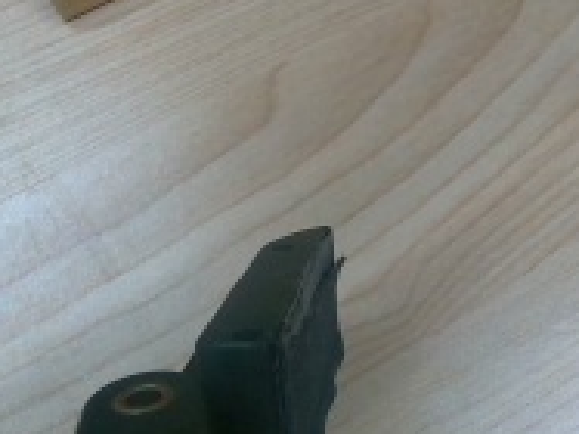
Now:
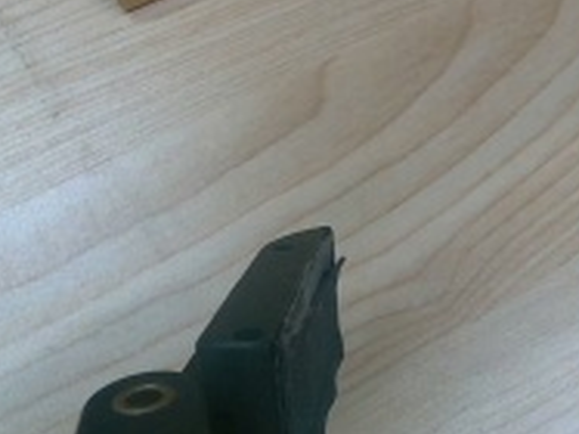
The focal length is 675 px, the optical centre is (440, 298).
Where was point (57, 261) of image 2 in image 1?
out of view
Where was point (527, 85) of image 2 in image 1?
[490, 84]
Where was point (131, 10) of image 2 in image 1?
[71, 20]
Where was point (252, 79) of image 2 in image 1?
[199, 87]
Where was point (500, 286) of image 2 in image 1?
[462, 297]
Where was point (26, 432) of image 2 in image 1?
out of view
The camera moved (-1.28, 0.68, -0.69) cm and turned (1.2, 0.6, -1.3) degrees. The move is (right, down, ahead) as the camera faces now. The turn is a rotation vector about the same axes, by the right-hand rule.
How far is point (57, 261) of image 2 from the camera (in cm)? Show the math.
In image 1: out of view, so can't triangulate
Depth ≈ 16.7 cm
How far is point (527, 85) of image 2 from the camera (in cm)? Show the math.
In image 1: (490, 84)
Lens distortion: small
With the camera's turn undone = (490, 84) rotated by (-1.2, -0.6, 1.3) degrees = (487, 101)
Parallax in x = 487 − 527 = -40 px
Pixels from centre = 487 − 440 = 47 px
Depth = (focal length × move right − pixels from centre × move ahead) / parallax = (675 × (-1.28) − 47 × (-0.69)) / (-40) = (-864 − (-32.43)) / (-40) = -831.57 / (-40) = 20.8 cm
